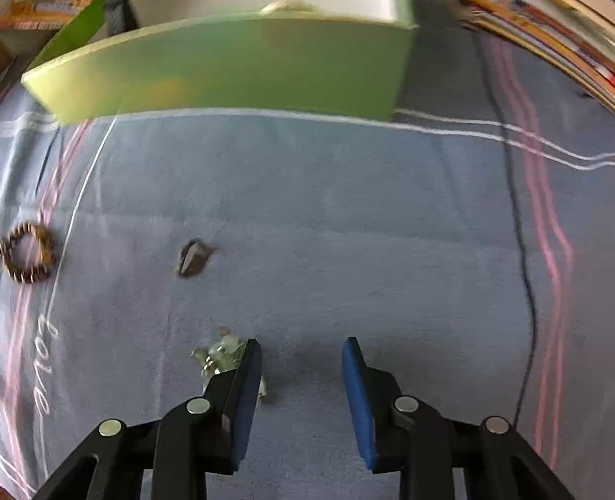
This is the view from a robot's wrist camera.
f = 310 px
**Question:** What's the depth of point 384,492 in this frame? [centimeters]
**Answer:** Roughly 11.1 centimeters.

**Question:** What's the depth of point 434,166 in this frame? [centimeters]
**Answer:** Roughly 16.7 centimeters.

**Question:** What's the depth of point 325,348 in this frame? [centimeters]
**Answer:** Roughly 13.7 centimeters.

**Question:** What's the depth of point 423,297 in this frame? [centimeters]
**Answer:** Roughly 14.3 centimeters.

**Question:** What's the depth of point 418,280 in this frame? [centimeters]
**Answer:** Roughly 14.6 centimeters.

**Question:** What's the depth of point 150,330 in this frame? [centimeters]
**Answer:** Roughly 14.1 centimeters.

